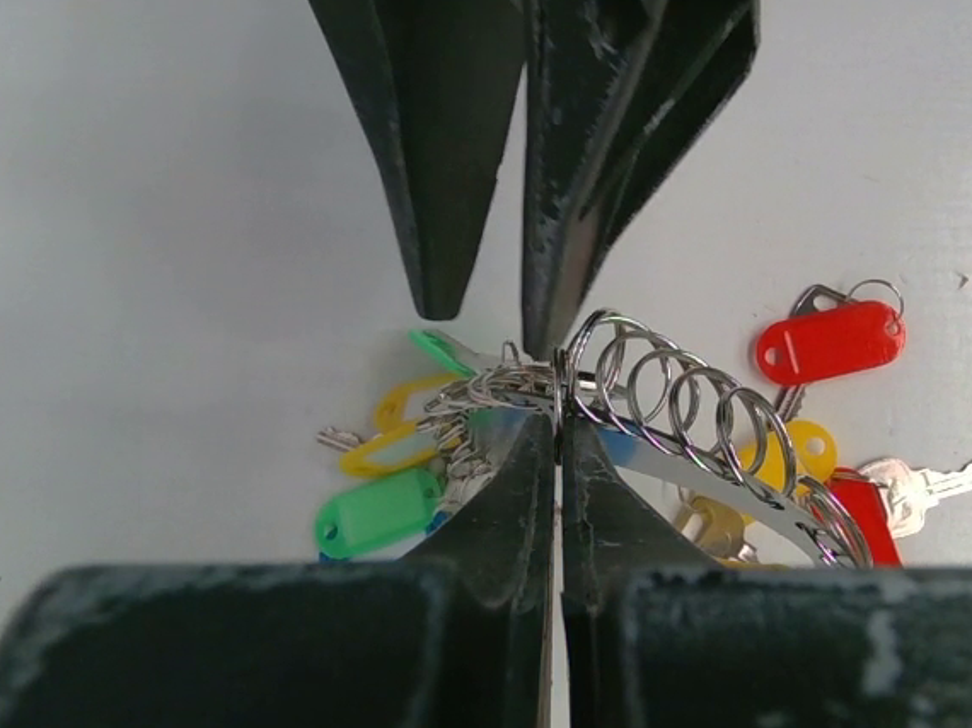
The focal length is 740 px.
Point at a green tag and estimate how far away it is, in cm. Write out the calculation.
Pixel: (376, 514)
Opposite edges: (316, 535), (440, 491)
Size in pixels = √((440 - 316)² + (535 - 491)²) = 132 px
Actual size ≈ 4.8 cm
Distance = focal length × actual size / size in pixels = 740 × 4.8 / 132 = 26.9 cm
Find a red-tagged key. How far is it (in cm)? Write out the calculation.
Pixel: (817, 346)
Opposite edges: (756, 361), (903, 324)
Size in pixels = √((903 - 756)² + (361 - 324)²) = 152 px
Actual size ≈ 5.0 cm
Distance = focal length × actual size / size in pixels = 740 × 5.0 / 152 = 24.3 cm
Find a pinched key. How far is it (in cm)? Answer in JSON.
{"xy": [913, 488], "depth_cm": 23.7}
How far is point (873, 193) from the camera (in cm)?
25.5
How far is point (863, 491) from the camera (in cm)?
23.5
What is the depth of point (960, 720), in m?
0.030
